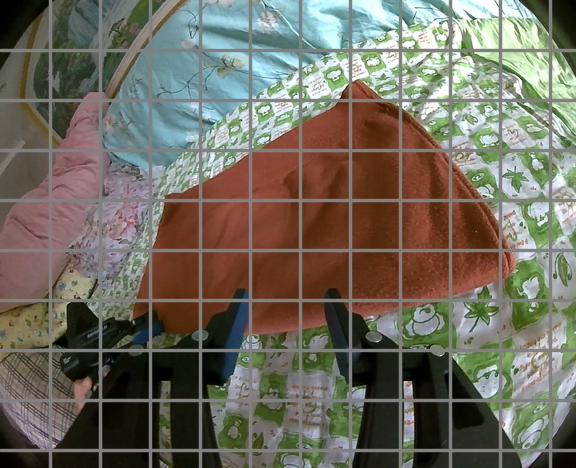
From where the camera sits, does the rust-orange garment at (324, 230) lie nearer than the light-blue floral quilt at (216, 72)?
Yes

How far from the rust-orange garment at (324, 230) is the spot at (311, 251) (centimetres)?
2.3

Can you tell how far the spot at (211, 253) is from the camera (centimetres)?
28.7

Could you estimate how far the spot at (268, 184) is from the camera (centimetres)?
32.1

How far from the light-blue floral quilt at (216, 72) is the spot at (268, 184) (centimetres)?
32.7

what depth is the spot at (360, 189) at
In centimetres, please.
19.4

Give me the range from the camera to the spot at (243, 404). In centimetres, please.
16.3

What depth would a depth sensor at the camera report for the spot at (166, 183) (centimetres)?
59.9

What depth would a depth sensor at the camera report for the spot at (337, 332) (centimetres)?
8.5

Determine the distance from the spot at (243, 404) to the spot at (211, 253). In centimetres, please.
19.5

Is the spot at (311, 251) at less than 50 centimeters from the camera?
Yes

